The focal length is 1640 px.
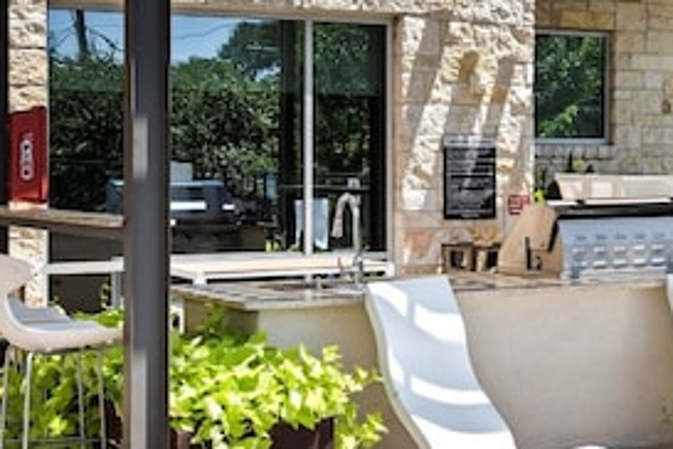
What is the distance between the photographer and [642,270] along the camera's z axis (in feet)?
27.5

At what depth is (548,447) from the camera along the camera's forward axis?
810cm

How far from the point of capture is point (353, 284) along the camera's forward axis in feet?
25.6

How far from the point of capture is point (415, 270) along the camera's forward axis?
11.7 meters

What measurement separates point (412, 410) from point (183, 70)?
15.1 feet

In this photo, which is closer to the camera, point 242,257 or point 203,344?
point 203,344

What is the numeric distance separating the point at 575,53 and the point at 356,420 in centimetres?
715

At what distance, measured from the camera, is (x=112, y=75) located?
10.7m

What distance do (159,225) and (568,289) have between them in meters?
2.67

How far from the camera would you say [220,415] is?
6.49 m

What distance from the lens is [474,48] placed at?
11765 mm

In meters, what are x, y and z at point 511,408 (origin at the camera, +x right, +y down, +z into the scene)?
(0.85, 0.90, 8.01)

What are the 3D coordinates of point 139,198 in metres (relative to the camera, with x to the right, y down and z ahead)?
(-0.73, -0.10, 6.14)

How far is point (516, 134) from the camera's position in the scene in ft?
39.4

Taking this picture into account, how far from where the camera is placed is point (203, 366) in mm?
6728

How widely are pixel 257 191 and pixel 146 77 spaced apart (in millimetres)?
5201

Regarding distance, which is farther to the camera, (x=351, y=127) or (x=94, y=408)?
(x=351, y=127)

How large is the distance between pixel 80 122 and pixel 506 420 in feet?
12.9

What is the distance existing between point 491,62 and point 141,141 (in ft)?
19.9

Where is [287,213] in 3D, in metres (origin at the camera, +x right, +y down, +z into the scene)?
(-0.34, -0.08, 11.42)

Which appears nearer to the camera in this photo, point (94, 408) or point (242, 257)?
point (94, 408)
